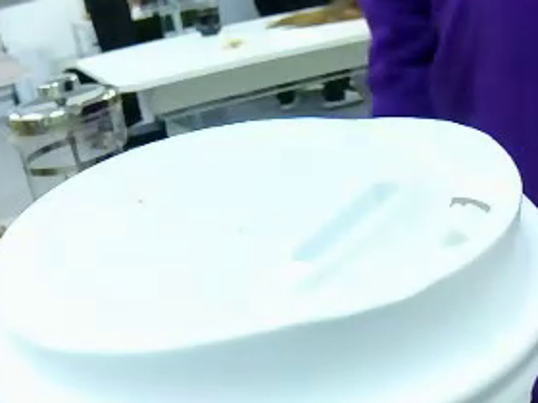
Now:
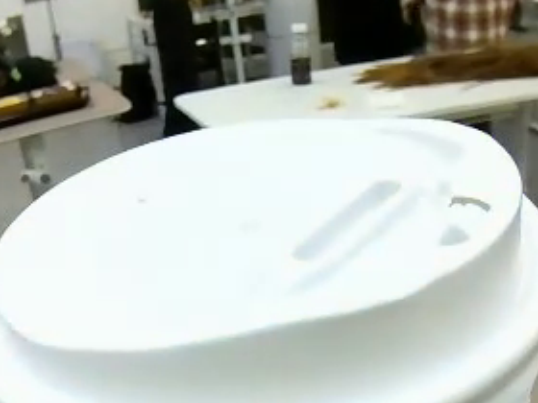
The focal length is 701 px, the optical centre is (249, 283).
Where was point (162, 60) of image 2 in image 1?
hidden
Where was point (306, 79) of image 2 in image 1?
[215, 31]
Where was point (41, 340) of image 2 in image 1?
on the gripper
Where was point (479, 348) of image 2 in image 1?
on the gripper
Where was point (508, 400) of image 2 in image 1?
on the gripper
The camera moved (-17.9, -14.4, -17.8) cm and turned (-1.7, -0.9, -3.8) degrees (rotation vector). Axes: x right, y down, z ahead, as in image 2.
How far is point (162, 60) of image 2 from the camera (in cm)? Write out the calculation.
Same point in image 1: hidden, so can't triangulate
Depth by eye ≈ 414.2 cm
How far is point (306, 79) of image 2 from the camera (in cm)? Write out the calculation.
Same point in image 1: (215, 31)
Lens distortion: too large to triangulate
Depth by eye ≈ 195.6 cm
